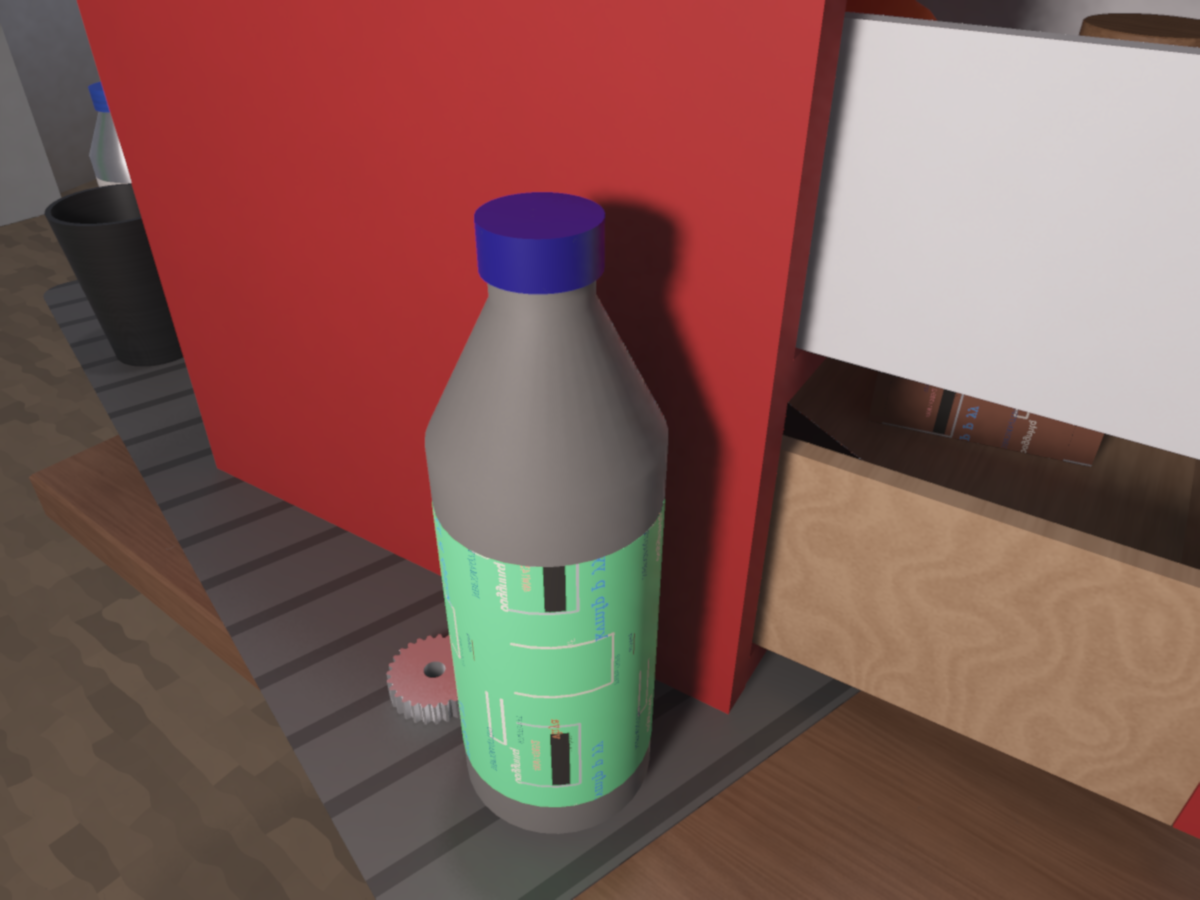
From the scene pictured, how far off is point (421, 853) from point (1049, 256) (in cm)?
25.2

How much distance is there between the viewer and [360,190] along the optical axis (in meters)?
0.300

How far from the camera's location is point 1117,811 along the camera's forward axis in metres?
0.301

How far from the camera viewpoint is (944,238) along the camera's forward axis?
0.229 m

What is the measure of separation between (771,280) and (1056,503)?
0.247 m

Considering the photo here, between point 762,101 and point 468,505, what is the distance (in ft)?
0.393

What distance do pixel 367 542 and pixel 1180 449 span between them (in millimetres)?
315

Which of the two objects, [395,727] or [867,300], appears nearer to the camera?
[867,300]

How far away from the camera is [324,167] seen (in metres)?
0.304

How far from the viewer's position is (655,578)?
10.03 inches

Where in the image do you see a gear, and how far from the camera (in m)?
(424,681), 0.332 m

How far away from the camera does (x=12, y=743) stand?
1.406 m

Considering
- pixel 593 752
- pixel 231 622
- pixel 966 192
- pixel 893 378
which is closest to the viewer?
pixel 966 192

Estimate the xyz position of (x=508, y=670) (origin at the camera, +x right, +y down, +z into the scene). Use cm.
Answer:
(-2.6, 6.1, 25.0)

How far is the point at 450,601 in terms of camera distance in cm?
25.4

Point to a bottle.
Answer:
(549, 525)

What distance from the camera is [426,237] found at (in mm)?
294

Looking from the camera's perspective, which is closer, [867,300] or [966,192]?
[966,192]

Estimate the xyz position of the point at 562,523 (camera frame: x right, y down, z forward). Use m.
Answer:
(-0.009, 0.018, 0.217)
